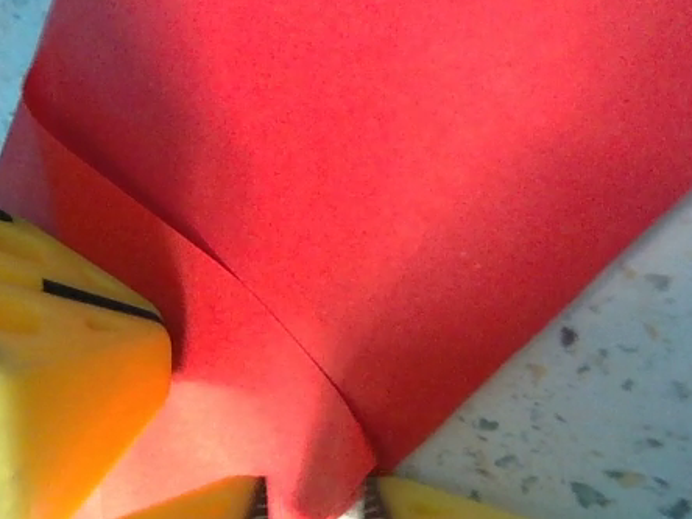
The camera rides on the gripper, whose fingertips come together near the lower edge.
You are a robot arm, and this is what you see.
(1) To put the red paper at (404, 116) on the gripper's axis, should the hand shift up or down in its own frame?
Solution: Go up.
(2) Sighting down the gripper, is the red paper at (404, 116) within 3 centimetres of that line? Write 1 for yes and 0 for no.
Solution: 0
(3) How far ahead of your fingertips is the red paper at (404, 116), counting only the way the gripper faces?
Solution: About 1.2 centimetres, forward only.
